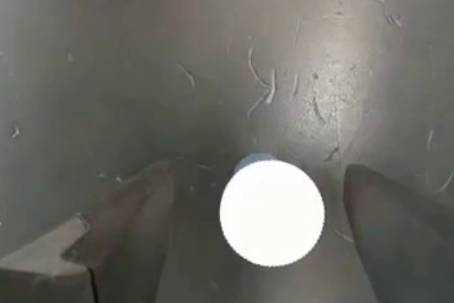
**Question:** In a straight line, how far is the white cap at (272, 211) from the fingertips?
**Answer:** About 0.3 inches

